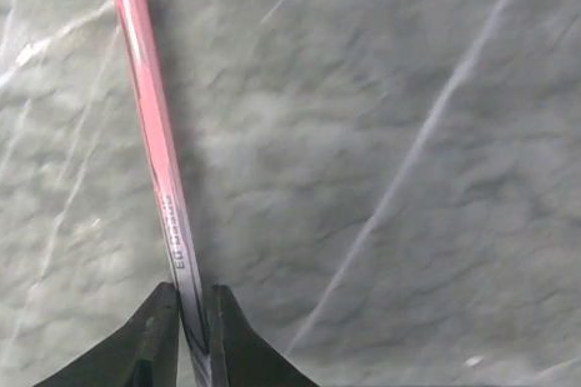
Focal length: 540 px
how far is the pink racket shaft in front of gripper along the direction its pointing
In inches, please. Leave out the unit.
1.6
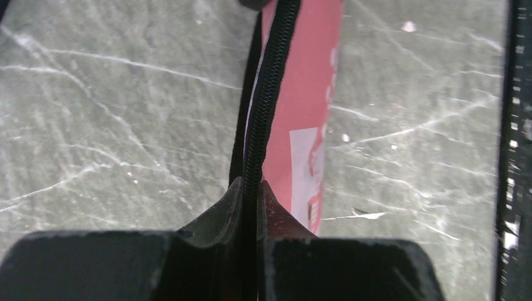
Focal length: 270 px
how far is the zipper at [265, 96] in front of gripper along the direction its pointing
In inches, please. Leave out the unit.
0.4
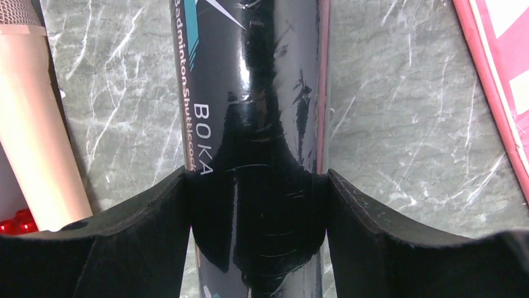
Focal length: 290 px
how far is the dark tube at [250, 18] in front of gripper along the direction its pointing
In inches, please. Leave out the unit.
0.4
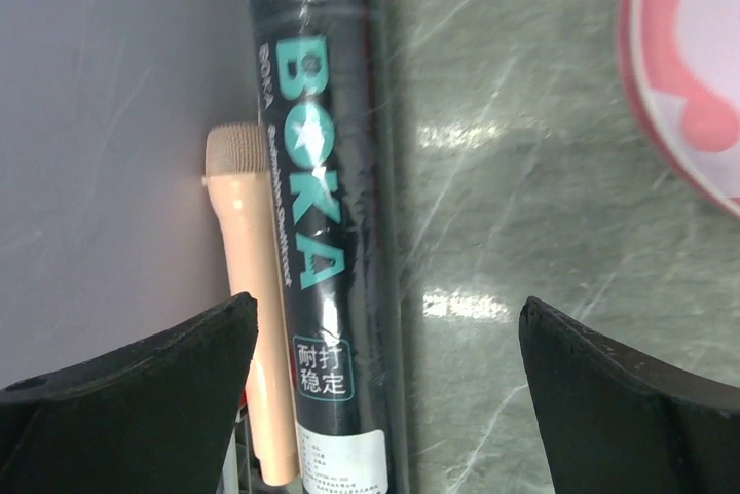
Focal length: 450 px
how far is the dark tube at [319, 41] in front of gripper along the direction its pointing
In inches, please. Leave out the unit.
4.5
